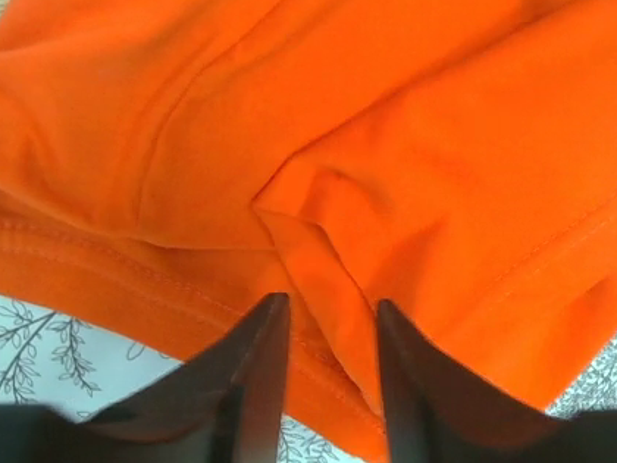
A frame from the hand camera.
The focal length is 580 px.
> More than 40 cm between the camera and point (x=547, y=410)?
Nope
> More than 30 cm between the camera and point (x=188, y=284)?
Nope
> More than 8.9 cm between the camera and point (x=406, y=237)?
Yep
